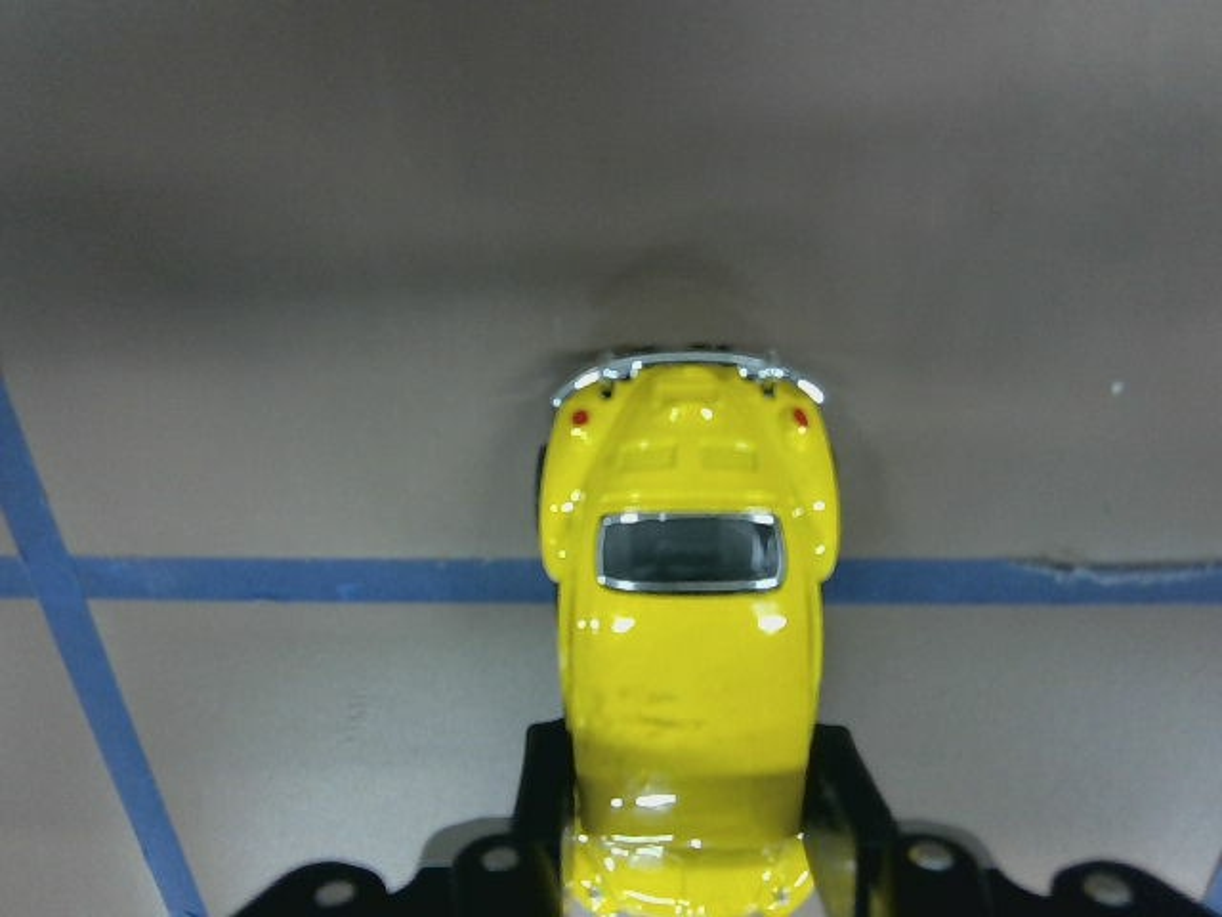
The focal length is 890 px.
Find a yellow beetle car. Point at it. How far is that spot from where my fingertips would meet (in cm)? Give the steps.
Where the fingertips would meet: pixel (684, 779), depth ≈ 16.0 cm
Yellow beetle car: pixel (690, 507), depth ≈ 12.6 cm
Ahead = object depth − fingertip depth = 12.6 − 16.0 = -3.4 cm
Right of the fingertips ≈ -0.2 cm
Down from the fingertips ≈ -5.1 cm
Straight-line distance = √(ahead² + right² + down²) = √((-3.4)² + (-0.2)² + (-5.1)²) = 6.1 cm
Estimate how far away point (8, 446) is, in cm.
16.0
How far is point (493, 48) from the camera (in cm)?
12.5
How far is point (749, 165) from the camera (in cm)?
13.1
